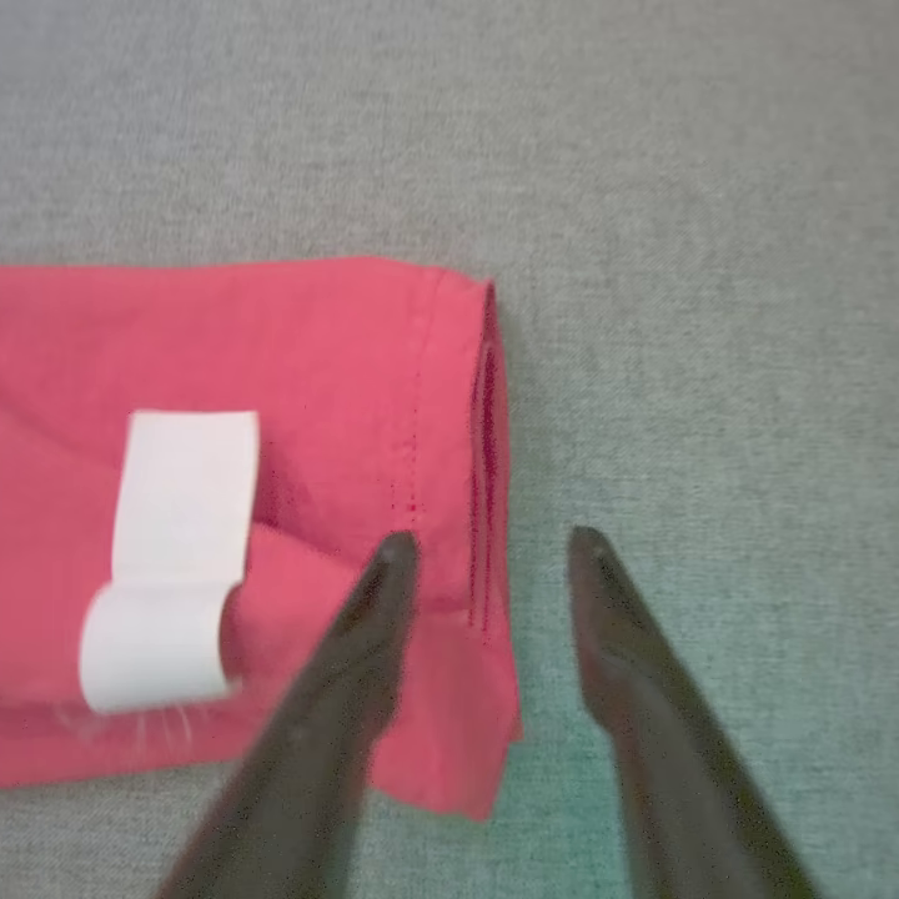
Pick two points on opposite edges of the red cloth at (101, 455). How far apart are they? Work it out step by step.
Physical size: about 12.1 cm
Edges: (101, 269), (101, 774)
Apparent size = 774 - 269 = 505 px
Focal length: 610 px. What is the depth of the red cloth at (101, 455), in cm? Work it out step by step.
Depth = focal length * physical size / apparent size = 610 * 12.1 / 505 = 14.6 cm
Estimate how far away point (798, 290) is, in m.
0.162
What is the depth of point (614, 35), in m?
0.190
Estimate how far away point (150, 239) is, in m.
0.166
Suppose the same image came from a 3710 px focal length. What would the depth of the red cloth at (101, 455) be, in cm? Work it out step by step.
Depth = focal length * physical size / apparent size = 3710 * 12.1 / 505 = 88.9 cm
